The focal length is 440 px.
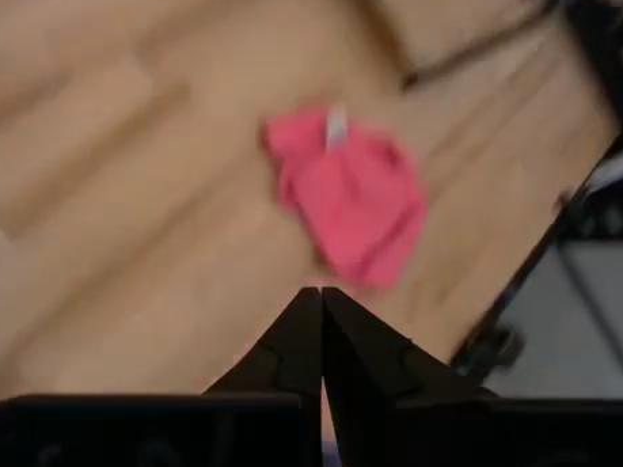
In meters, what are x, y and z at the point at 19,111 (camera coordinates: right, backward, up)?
(-0.235, -0.335, 0.098)

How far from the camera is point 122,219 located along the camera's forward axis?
368 mm

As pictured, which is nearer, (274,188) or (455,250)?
(274,188)

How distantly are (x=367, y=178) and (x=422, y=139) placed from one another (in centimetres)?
12.3

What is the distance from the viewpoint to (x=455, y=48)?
484 millimetres

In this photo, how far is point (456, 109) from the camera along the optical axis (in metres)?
0.540

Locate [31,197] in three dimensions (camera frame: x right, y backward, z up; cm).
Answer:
(-22.5, -33.7, 2.9)

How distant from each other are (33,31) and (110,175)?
0.130 meters

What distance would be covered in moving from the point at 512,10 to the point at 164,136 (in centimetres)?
44.3

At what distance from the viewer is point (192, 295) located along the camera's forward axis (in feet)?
1.290

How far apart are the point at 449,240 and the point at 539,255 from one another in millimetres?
166

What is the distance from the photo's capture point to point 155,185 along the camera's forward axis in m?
0.381

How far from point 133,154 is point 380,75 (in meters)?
0.281

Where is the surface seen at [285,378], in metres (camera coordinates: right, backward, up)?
(-0.004, -0.062, -0.020)

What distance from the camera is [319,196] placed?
43.3 cm

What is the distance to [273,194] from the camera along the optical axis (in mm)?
431

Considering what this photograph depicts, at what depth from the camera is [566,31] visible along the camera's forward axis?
672 millimetres

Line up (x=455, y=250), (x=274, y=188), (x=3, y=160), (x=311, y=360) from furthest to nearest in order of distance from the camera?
1. (x=455, y=250)
2. (x=274, y=188)
3. (x=3, y=160)
4. (x=311, y=360)

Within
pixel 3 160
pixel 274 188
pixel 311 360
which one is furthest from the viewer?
pixel 274 188

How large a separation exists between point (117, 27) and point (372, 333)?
1.298 feet

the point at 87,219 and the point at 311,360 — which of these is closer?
the point at 311,360

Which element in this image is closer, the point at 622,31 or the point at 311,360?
the point at 311,360

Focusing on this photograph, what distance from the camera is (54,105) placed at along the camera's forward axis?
34.6 cm
